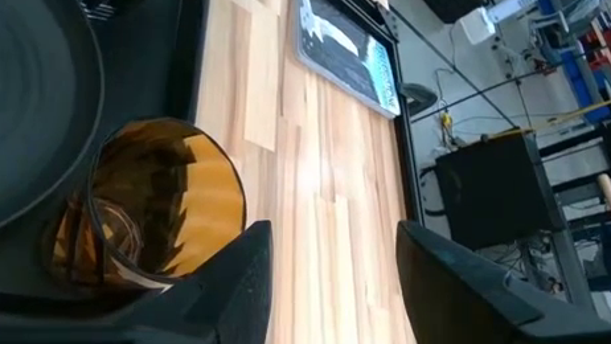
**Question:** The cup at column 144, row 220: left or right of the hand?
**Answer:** Left.

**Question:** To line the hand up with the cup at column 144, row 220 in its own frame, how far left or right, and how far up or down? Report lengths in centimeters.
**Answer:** Left by 12.4 centimeters, then down by 9.3 centimeters.

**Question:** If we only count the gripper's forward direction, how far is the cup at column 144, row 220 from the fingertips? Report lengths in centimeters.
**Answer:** 18.3 centimeters.

